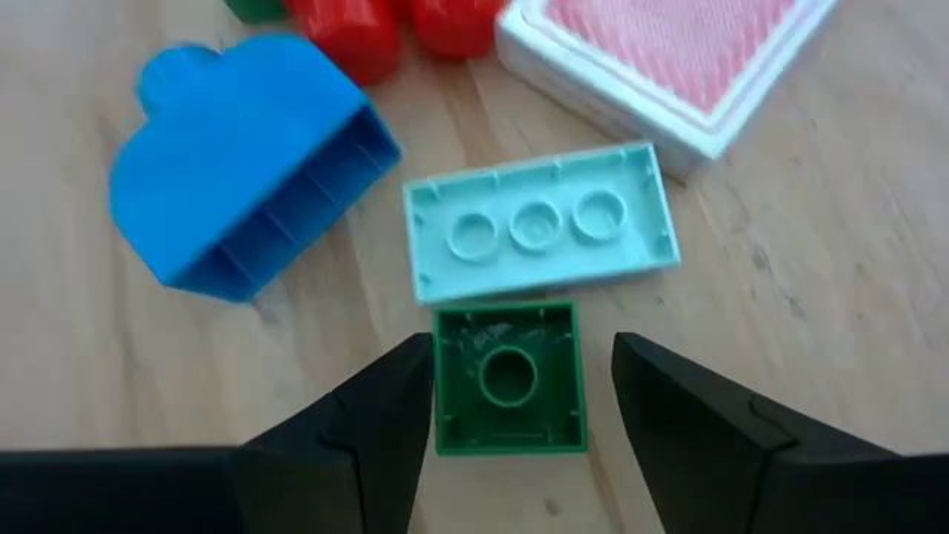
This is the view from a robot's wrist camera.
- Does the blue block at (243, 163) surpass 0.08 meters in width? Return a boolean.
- false
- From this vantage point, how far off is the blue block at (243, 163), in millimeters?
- The depth is 109 millimeters.
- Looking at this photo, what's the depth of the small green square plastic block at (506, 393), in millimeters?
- Roughly 104 millimeters.
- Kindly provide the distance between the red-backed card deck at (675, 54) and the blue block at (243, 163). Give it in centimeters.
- 10.6 centimeters or so.
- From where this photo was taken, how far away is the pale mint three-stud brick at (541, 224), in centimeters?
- The depth is 11.9 centimeters.
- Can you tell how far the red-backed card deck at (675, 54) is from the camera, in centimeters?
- Maybe 11.7 centimeters.
